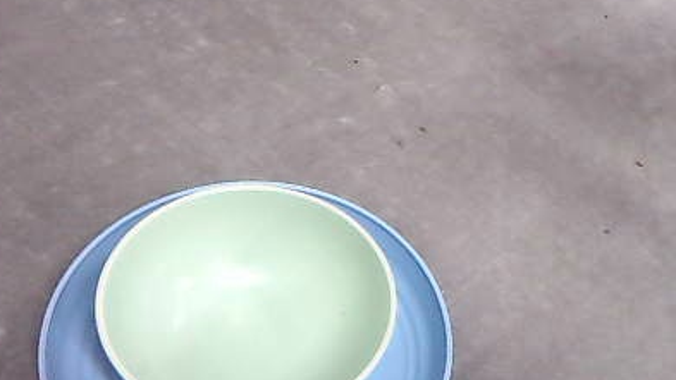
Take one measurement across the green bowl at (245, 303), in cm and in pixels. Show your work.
True size ≈ 14.0 cm
Opposite edges: (117, 371), (374, 243)
Size in the image = √((374 − 117)² + (371 − 243)²) = 287 px
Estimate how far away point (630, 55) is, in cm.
67.4
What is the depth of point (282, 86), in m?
0.551
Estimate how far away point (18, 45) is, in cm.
51.8
